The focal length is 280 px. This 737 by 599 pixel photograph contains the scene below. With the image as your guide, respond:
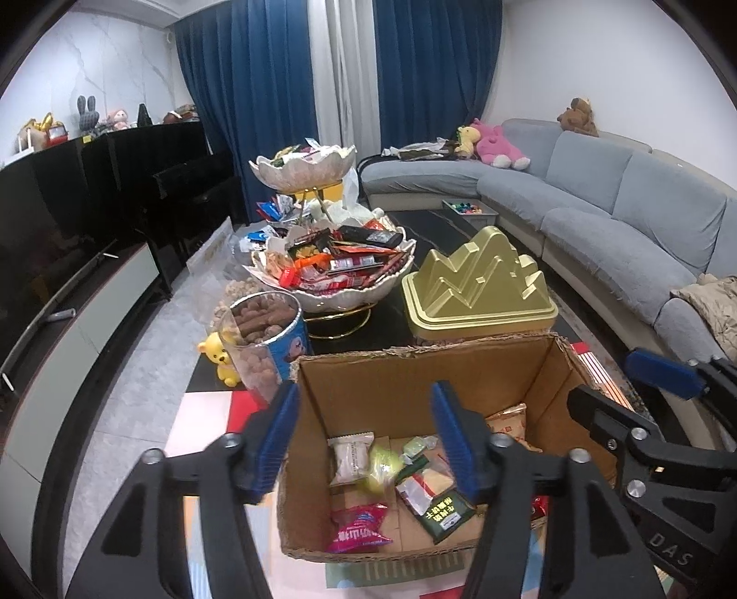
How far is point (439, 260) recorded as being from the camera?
31.9cm

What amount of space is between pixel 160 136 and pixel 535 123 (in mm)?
2982

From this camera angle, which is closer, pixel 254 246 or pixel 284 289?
pixel 284 289

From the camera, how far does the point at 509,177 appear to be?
153.3cm

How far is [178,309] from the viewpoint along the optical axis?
4.418ft

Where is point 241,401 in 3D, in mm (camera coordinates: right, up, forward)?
(-179, -127, 369)

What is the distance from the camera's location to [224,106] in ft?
5.833

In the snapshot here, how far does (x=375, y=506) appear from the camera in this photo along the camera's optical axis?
22.5 centimetres

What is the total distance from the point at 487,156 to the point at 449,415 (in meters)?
2.405

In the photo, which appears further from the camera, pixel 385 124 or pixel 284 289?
pixel 385 124

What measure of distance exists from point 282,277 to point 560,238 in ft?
3.648

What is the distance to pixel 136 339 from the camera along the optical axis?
1.156 m

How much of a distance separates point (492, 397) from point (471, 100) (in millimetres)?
2836

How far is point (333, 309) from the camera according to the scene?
393 mm

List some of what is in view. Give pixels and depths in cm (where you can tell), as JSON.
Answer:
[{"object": "blurred green packet", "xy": [382, 463], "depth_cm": 26.5}, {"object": "gold mountain-shaped tin", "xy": [478, 290], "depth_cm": 31.5}, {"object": "pink packet", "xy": [357, 534], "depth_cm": 17.8}, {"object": "grey sofa", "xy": [622, 216]}, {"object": "open cardboard box", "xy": [405, 383], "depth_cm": 24.5}]

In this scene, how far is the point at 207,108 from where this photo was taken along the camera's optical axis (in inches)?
69.80

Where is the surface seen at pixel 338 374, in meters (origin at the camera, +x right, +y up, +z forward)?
(-0.022, -0.051, 0.233)

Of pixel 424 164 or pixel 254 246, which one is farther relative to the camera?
pixel 424 164
